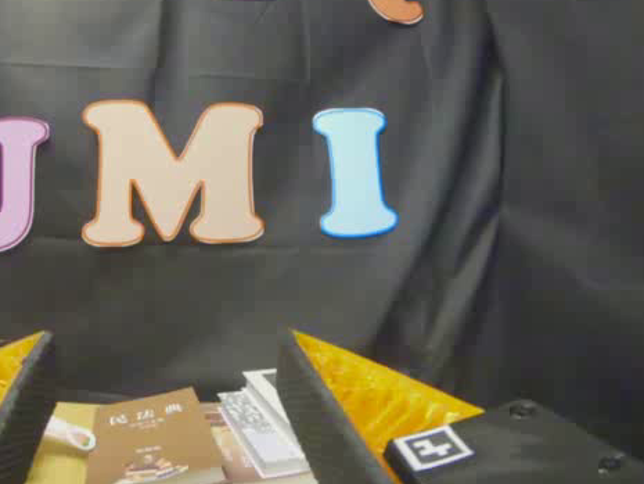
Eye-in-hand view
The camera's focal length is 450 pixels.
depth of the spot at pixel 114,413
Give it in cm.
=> 61.3 cm.
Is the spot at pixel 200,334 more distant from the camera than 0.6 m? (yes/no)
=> Yes.
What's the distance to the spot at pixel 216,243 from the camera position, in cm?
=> 90.0 cm.
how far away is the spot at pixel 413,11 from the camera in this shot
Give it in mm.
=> 1046 mm.
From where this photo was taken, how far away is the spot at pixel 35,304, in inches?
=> 29.9 in.
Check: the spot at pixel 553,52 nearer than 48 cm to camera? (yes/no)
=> No.
